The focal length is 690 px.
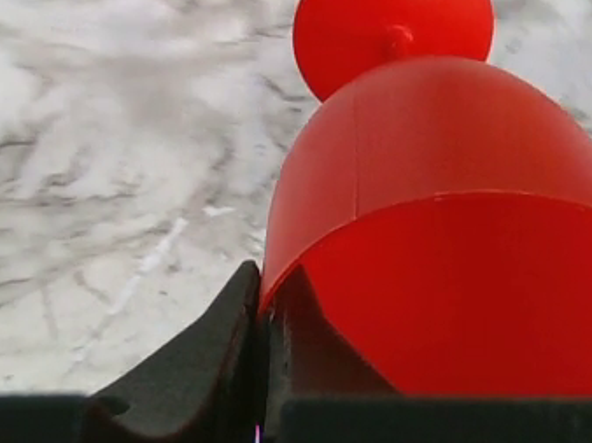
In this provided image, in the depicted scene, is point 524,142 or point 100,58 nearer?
point 524,142

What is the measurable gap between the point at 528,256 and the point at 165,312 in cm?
24.8

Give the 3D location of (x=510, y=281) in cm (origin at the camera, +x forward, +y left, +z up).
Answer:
(16.3, -5.1, -1.4)

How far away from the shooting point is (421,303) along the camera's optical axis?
16.9 cm

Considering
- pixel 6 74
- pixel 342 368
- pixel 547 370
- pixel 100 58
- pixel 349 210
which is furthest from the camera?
pixel 100 58

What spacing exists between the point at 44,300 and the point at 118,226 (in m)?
0.050

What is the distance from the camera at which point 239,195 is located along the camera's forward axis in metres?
0.382

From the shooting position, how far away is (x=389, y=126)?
12.8cm

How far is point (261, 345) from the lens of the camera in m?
0.101

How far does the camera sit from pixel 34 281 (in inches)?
13.08

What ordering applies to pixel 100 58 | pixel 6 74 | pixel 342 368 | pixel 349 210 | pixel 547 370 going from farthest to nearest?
pixel 100 58 → pixel 6 74 → pixel 547 370 → pixel 349 210 → pixel 342 368

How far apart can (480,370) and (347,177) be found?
0.069 metres

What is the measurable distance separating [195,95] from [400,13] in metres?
0.146

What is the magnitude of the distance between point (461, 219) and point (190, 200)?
222 mm

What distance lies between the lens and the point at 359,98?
0.147 metres

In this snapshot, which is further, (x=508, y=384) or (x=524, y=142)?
(x=508, y=384)

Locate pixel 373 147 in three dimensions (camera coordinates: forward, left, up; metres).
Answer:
(0.125, -0.014, 0.013)

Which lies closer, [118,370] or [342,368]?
[342,368]

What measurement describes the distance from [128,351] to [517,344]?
251 mm

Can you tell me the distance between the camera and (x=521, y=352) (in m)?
0.159

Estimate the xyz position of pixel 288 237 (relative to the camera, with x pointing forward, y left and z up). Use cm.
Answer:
(12.2, 0.1, -0.3)

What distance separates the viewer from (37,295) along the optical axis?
1.098 ft

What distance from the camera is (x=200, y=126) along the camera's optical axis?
0.363m
